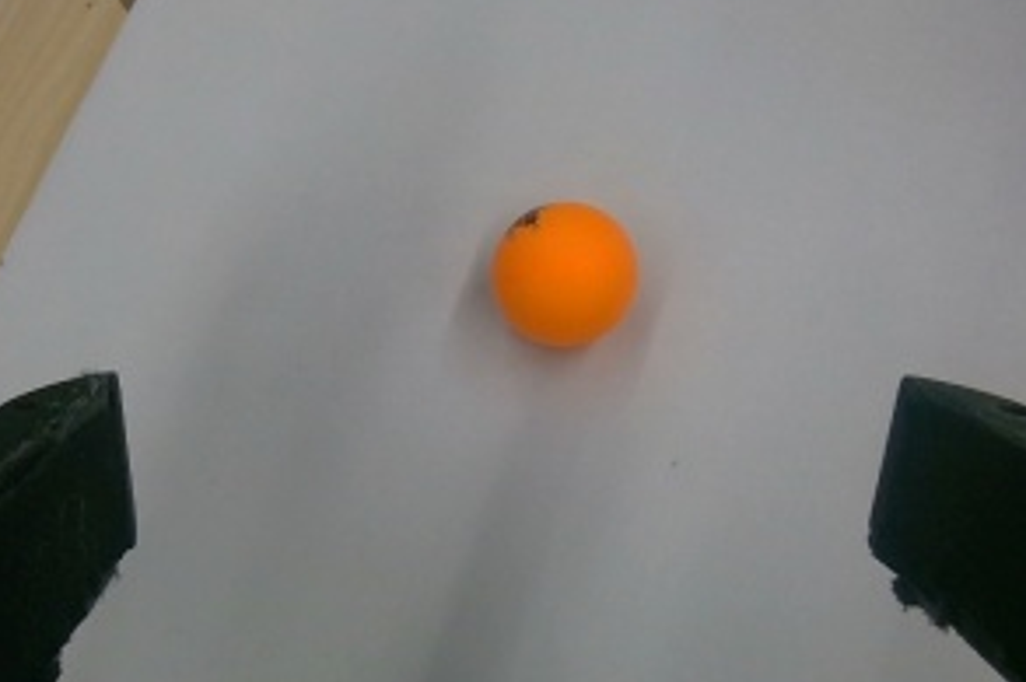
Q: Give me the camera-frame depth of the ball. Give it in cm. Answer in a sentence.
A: Looking through the camera, the ball is about 19.8 centimeters away.
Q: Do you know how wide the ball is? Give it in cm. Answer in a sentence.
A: To fit around the ball, the fingers should spread 3.8 centimeters.
